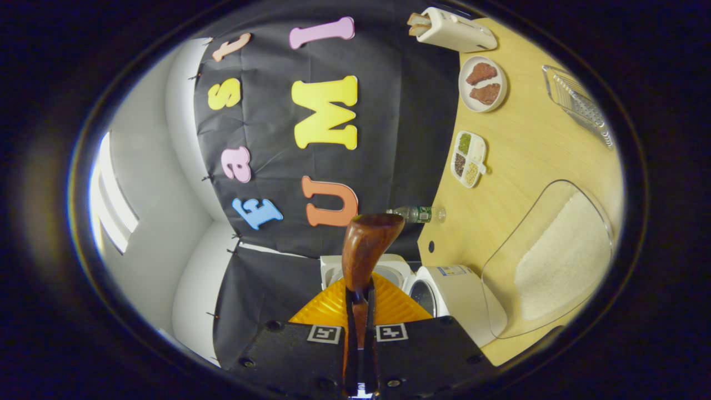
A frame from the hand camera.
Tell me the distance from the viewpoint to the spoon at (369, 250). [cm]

~9.0 cm

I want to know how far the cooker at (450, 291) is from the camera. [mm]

~246 mm

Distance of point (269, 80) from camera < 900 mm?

yep

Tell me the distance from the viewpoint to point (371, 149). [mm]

~676 mm

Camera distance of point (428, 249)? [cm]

~74.7 cm

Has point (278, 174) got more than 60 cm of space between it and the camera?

yep

